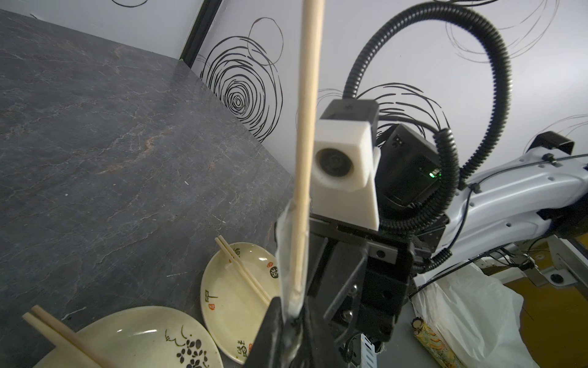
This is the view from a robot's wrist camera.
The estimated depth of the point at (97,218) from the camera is nine inches.
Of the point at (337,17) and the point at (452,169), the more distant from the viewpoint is the point at (337,17).
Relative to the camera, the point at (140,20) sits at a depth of twenty inches.
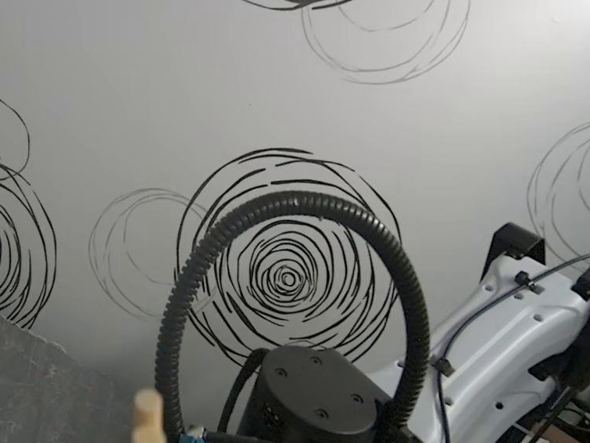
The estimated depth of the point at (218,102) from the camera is twenty-eight inches.
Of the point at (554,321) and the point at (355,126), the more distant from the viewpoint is the point at (355,126).
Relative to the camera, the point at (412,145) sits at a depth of thirty inches.
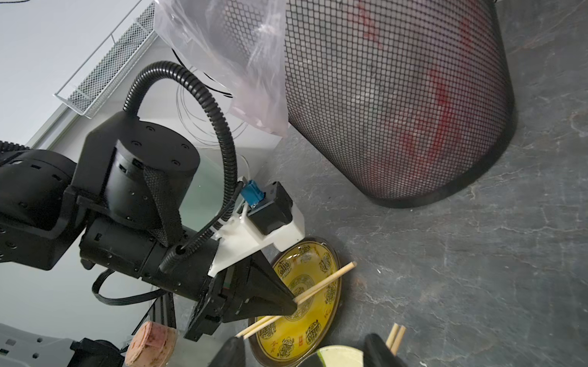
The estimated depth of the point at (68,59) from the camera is twenty-two inches.
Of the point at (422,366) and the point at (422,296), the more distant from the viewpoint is the point at (422,296).
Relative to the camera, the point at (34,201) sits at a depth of seven inches.
